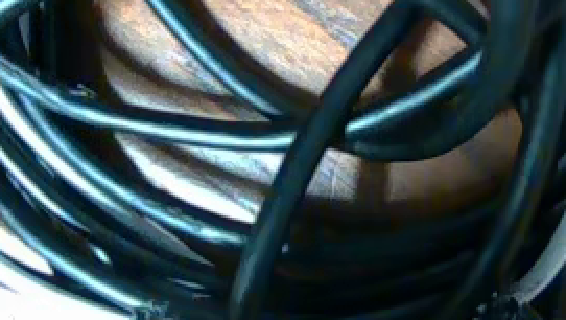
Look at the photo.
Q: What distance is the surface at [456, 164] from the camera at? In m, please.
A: 0.103 m
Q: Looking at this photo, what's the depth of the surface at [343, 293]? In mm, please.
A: 102 mm
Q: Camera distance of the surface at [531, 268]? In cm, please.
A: 9.4 cm
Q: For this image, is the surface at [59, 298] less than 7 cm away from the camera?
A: nope
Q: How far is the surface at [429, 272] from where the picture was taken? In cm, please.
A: 9.8 cm
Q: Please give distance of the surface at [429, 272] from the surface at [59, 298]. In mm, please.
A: 61 mm
